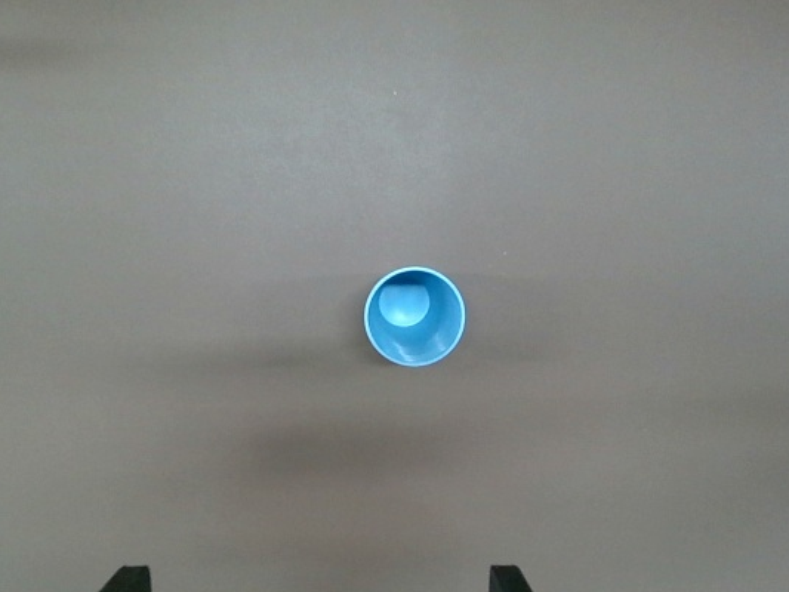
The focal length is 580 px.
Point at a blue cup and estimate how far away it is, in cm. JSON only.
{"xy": [415, 311], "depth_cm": 53.2}
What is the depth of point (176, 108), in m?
0.496
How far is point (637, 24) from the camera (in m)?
0.483
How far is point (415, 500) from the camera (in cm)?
58.3
